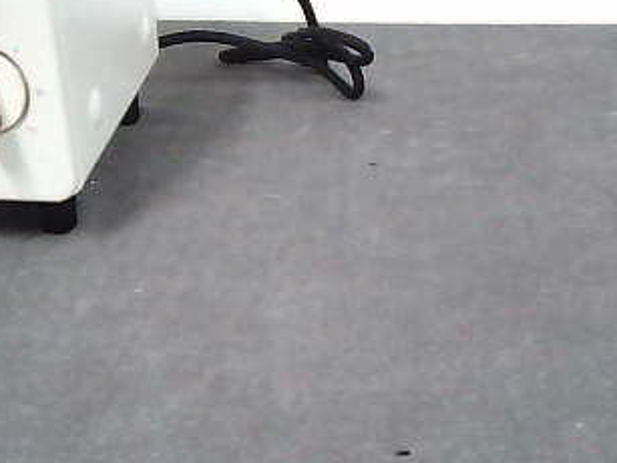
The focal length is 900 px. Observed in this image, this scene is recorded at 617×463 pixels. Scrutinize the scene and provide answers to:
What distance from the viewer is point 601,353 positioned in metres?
0.368

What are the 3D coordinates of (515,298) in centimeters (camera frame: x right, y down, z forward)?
(9.2, 3.0, 40.3)

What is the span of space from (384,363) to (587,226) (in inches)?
6.46

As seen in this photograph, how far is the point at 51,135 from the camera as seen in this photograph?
0.402 m

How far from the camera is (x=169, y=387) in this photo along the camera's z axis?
1.119ft

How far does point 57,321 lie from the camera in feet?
1.244

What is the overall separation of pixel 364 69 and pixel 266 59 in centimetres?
7.2

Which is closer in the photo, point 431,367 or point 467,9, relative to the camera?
point 431,367

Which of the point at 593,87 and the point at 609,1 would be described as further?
the point at 609,1

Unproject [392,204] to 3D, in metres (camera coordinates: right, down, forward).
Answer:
(0.045, -0.014, 0.486)

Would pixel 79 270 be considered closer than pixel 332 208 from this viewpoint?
Yes

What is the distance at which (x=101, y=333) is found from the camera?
37.1cm

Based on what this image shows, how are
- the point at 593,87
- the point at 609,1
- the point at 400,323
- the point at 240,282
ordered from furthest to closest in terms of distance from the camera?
the point at 609,1, the point at 593,87, the point at 240,282, the point at 400,323

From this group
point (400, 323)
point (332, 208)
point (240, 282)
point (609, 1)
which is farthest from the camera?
point (609, 1)

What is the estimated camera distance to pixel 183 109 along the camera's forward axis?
1.971 ft

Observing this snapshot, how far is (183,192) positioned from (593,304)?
221 millimetres

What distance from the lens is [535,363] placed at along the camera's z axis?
0.361 metres

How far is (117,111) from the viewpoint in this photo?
0.484 m

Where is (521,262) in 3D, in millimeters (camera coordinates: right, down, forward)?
(101, 15, 433)

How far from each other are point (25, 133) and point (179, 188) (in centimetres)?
11.0

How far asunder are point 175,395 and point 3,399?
6.4 cm

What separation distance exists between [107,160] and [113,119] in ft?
0.165

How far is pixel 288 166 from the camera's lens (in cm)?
52.6
